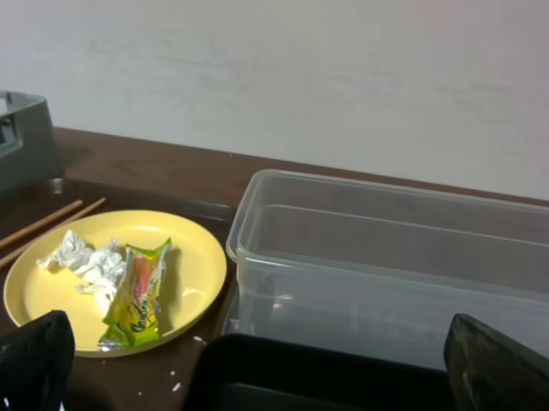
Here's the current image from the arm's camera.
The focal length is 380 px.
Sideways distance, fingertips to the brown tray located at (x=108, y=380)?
10.1 cm left.
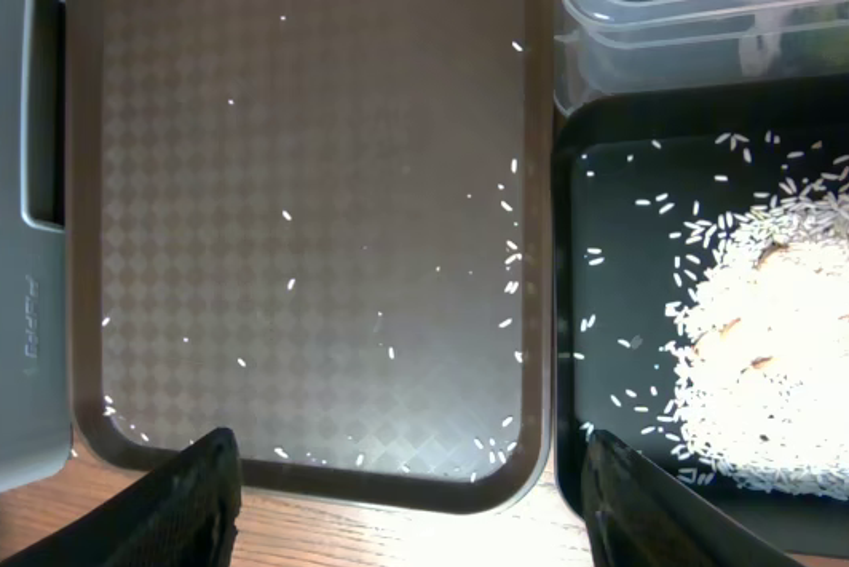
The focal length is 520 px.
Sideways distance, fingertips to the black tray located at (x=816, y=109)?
18.0 cm right.
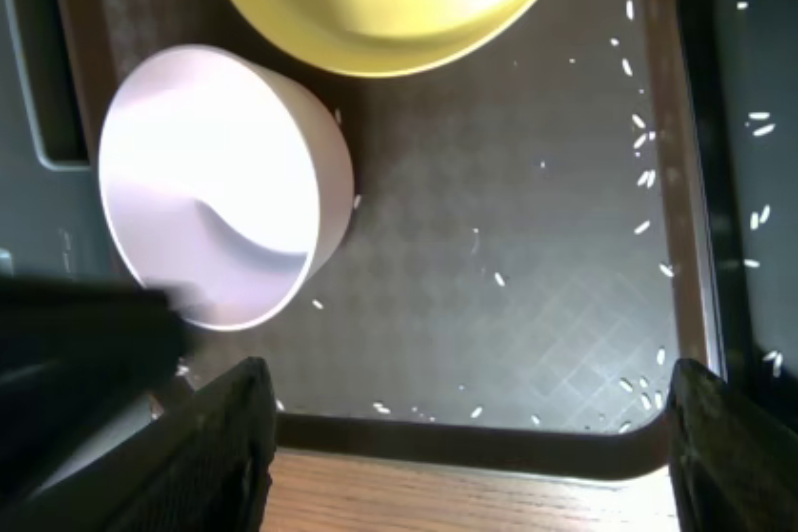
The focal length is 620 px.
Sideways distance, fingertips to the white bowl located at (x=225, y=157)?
11.5 cm left.
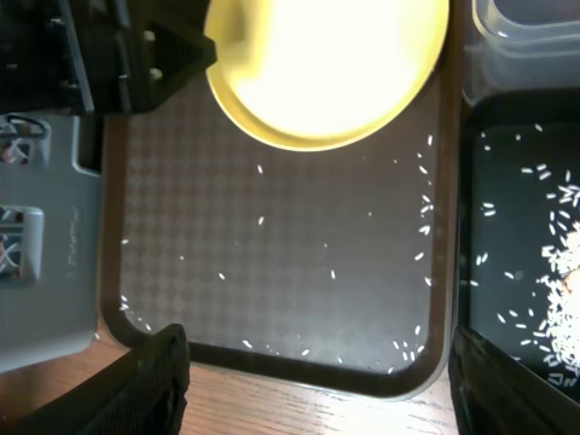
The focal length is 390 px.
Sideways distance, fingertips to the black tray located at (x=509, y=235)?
12.7 cm right.
